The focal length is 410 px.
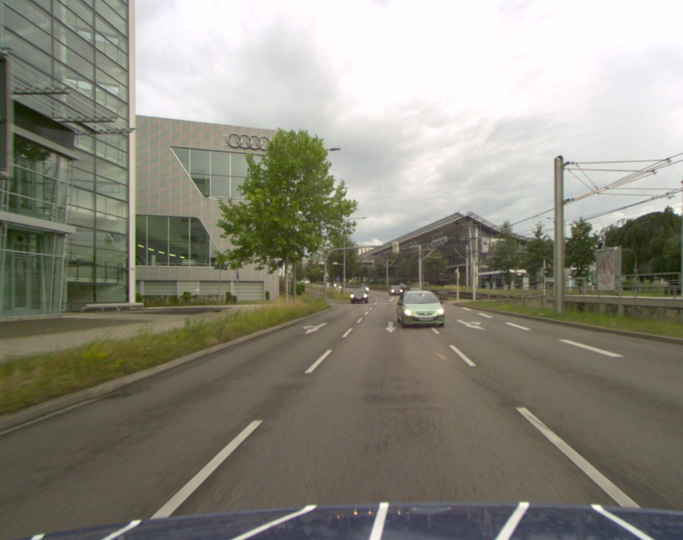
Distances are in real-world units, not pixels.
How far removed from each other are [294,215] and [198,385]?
619 inches

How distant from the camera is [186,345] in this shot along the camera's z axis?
11.5m

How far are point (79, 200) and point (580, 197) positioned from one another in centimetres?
3073

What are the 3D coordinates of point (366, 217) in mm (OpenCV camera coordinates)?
(3949, -7282, 58974)

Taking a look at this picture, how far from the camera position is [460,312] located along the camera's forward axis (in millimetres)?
24519

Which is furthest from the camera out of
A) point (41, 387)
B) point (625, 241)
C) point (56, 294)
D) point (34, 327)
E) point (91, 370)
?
point (625, 241)

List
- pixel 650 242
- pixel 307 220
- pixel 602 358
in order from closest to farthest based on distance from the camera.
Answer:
pixel 602 358
pixel 307 220
pixel 650 242

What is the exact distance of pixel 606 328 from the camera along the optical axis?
13.5 meters

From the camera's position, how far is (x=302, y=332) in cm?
1672

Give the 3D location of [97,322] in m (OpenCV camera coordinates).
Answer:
(-10.37, 2.33, 19.10)

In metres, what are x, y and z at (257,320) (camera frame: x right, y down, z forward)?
(-3.36, 2.15, 17.59)

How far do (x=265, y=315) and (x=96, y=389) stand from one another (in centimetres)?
1192

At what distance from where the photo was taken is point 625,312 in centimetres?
1536

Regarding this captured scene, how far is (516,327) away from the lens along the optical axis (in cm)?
1579

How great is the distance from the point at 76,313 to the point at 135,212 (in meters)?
9.06

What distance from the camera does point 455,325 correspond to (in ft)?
55.8

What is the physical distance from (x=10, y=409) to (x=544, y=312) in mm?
19735

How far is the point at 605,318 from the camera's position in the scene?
51.3ft

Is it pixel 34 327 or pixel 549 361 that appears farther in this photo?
pixel 34 327

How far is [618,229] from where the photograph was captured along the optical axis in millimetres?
49418

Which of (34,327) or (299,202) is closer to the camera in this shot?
(34,327)

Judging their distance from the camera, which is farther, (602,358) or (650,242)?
(650,242)

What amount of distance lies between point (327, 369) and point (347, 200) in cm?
2003
